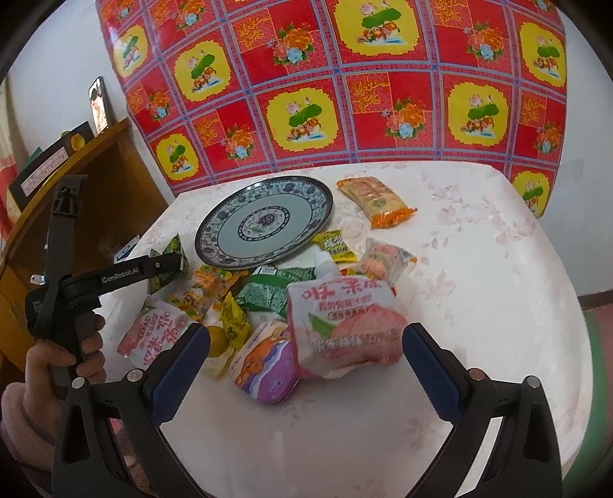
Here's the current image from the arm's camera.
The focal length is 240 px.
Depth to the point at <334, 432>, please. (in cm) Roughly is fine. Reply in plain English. The z-distance from the camera to the point at <334, 432> is 12 centimetres.
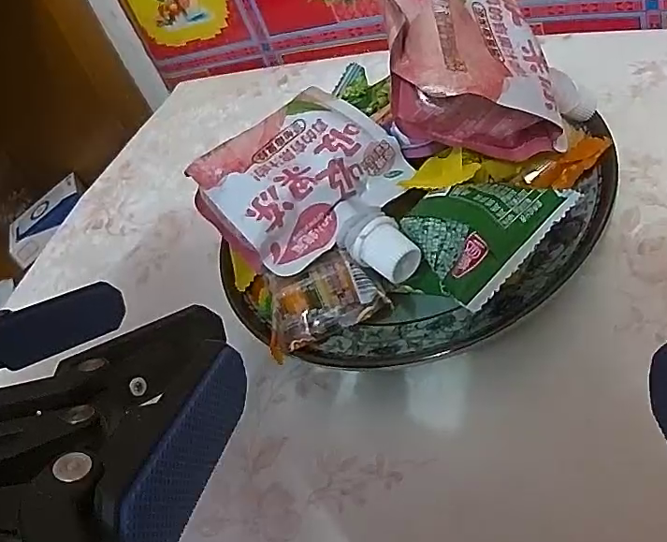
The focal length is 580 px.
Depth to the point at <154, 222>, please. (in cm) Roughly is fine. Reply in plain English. The z-distance from the camera to the point at <154, 222> is 34 centimetres.
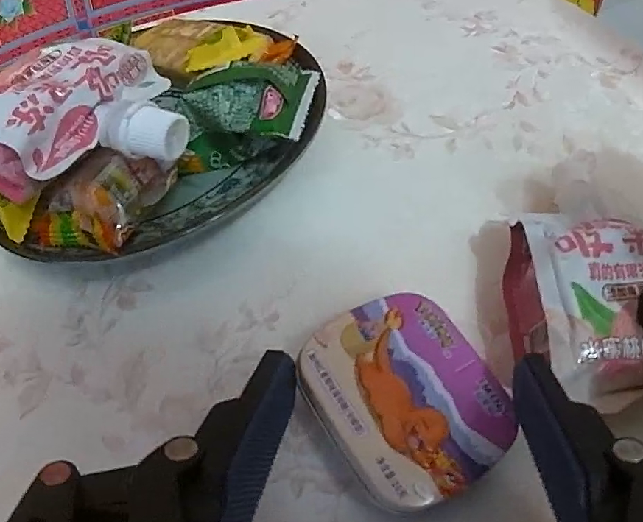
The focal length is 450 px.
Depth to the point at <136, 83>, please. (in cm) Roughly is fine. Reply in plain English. The z-distance from the camera to the point at <136, 83> is 15 centimetres.
